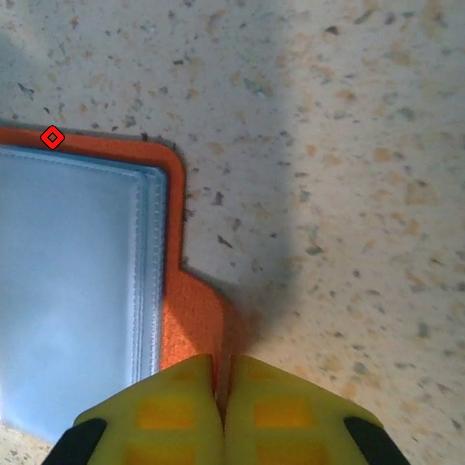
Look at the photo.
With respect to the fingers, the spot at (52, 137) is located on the left.
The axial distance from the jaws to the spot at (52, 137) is 3.8 cm.
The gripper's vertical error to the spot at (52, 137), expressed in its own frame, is 5.1 cm up.
